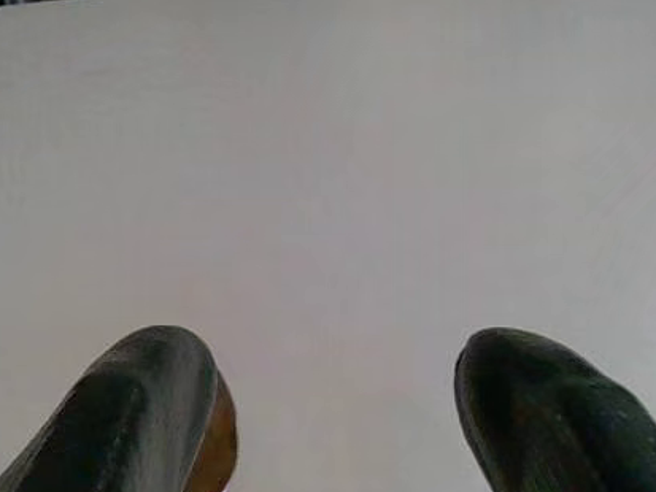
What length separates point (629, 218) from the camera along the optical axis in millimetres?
253

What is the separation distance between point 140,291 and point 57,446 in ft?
0.520

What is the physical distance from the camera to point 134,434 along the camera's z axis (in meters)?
0.066

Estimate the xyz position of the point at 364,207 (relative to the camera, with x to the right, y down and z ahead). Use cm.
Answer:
(1.4, -1.5, 26.1)

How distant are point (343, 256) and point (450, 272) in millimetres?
37

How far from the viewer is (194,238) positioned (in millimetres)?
244

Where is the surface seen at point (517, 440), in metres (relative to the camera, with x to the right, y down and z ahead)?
(0.024, 0.025, 0.083)

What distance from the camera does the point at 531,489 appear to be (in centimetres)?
7.8

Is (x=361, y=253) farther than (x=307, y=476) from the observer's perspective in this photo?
Yes

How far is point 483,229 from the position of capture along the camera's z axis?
0.246 meters

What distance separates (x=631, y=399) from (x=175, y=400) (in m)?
0.054

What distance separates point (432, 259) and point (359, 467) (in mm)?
95

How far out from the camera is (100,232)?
24.9 cm

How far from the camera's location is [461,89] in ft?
1.209

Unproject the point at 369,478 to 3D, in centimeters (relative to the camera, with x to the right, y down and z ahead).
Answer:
(1.0, 5.6, 15.2)

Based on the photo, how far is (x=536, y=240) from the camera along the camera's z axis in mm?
240

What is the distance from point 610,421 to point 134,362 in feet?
0.180

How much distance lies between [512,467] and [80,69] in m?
0.397

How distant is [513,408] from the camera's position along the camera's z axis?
8.4 centimetres
